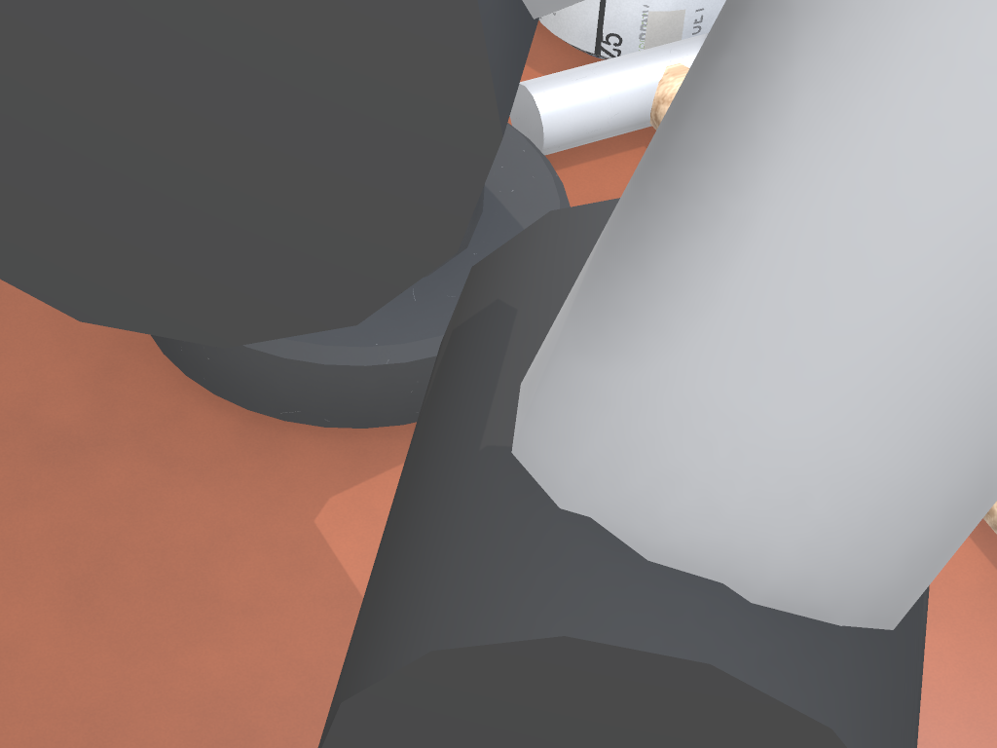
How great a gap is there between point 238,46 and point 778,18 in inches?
2.98

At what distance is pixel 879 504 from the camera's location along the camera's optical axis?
365 millimetres

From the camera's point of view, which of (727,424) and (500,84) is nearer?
(500,84)

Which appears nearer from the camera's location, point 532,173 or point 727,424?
point 727,424

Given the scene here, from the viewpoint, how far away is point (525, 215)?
2.481 ft

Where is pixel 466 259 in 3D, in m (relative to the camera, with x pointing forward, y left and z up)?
(0.740, 0.010, 0.036)

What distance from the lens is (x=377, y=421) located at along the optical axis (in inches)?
28.59

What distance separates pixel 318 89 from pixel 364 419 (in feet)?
1.313

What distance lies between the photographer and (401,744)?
0.399 meters

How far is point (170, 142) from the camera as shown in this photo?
1.116ft

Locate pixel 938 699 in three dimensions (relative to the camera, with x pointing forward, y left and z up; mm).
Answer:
(670, -125, -92)

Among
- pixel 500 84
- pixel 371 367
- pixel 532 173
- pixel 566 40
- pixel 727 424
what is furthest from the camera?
pixel 566 40

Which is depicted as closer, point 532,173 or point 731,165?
point 731,165

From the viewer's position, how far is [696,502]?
37.2 cm

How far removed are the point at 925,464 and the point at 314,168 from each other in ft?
0.337

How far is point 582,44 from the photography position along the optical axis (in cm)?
86.8

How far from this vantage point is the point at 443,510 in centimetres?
41.1

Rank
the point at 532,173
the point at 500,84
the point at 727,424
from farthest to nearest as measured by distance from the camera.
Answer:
the point at 532,173
the point at 727,424
the point at 500,84

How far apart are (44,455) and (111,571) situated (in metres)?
0.052

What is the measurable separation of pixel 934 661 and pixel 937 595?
0.025 metres

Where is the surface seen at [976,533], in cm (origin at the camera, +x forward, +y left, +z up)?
(71.7, -14.5, -4.8)

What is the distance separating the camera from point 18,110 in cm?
34.1

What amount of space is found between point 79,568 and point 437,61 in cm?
39.5
